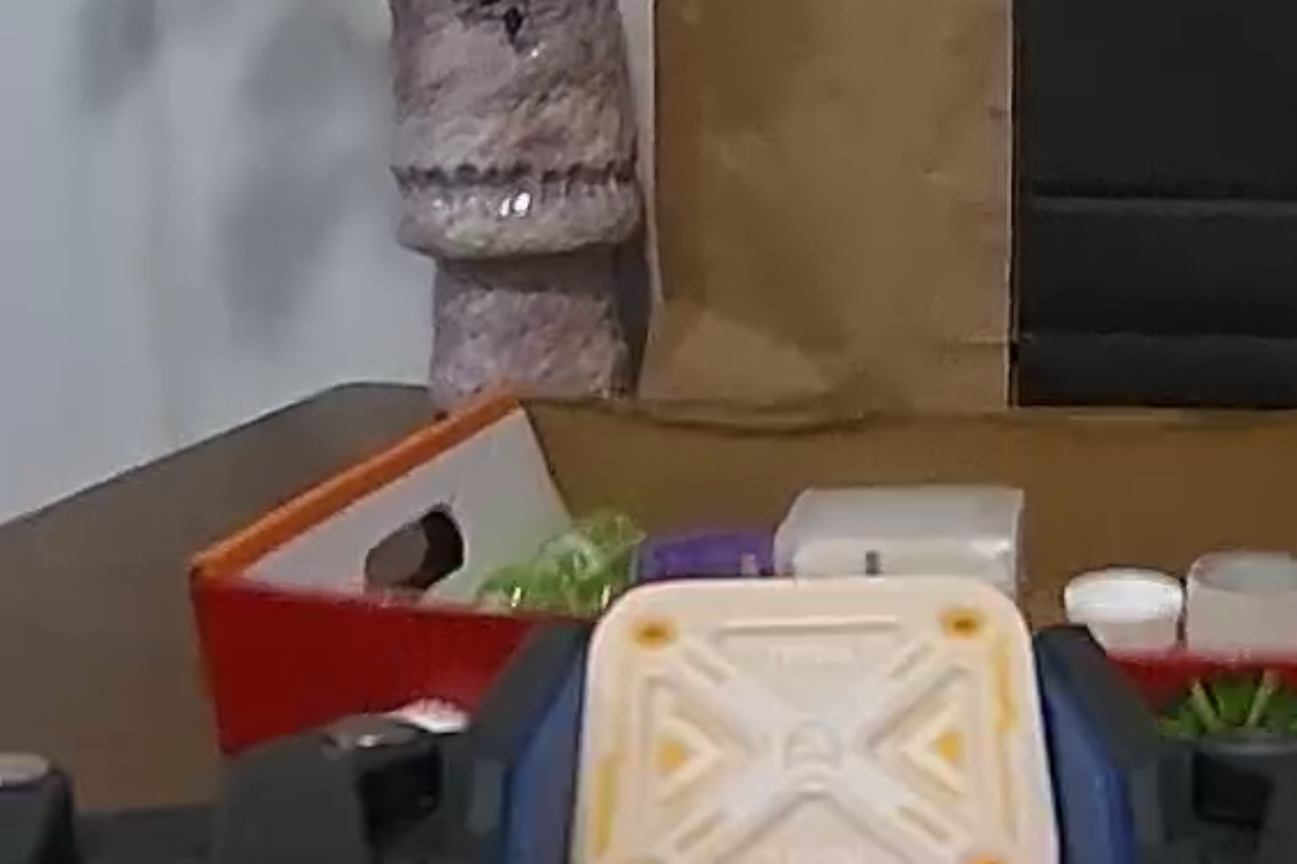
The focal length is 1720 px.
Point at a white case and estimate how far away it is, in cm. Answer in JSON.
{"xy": [899, 533], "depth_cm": 58.7}
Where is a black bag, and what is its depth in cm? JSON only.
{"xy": [1286, 72], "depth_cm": 74.0}
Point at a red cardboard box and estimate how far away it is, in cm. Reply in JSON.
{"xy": [353, 648], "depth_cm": 44.7}
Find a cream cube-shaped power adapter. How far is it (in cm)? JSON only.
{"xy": [818, 779], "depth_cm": 11.4}
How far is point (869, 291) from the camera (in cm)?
85.1
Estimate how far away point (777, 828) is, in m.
0.110
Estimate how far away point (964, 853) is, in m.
0.108
